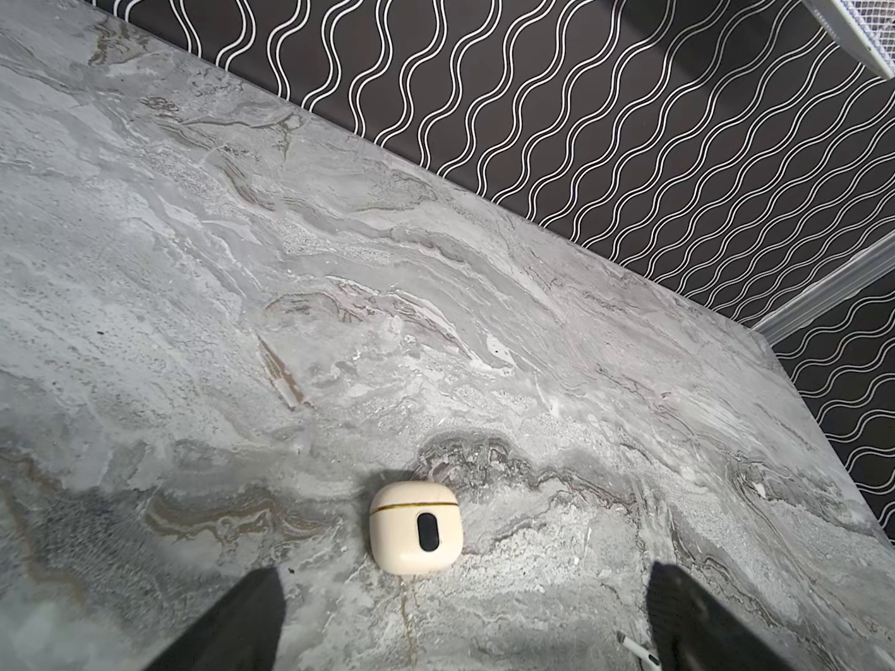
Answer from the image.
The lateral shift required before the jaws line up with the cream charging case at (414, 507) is 28 mm left.
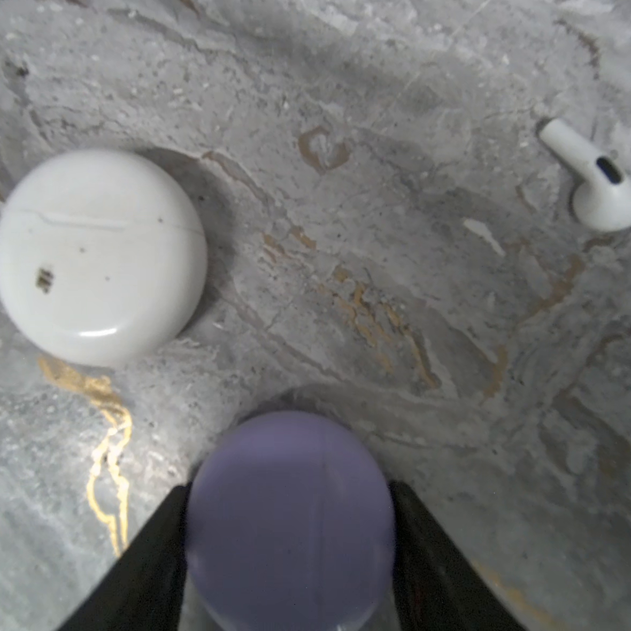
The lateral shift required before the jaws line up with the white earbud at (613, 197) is 82 mm right.
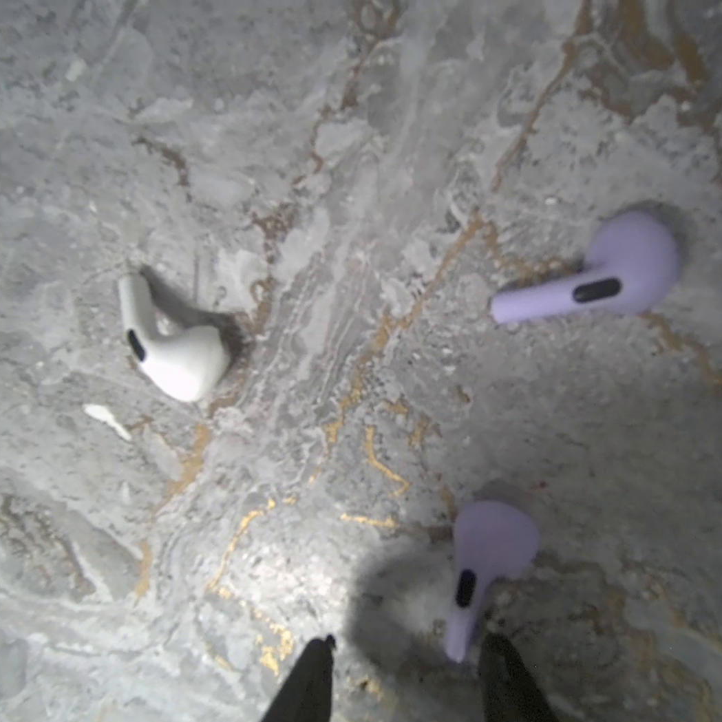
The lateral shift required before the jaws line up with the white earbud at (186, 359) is 45 mm left.
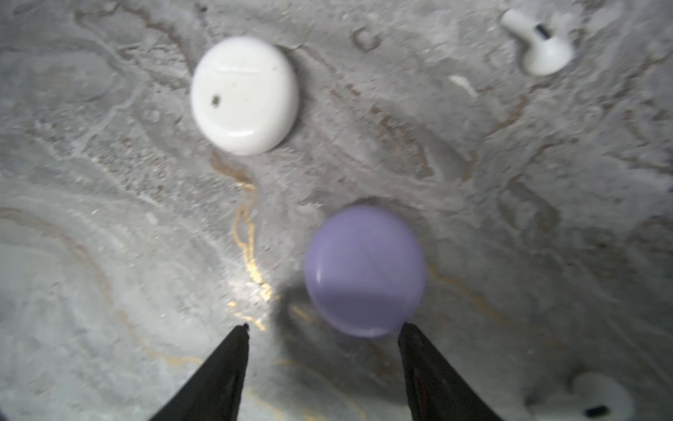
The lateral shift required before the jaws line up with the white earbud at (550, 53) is 92 mm right.
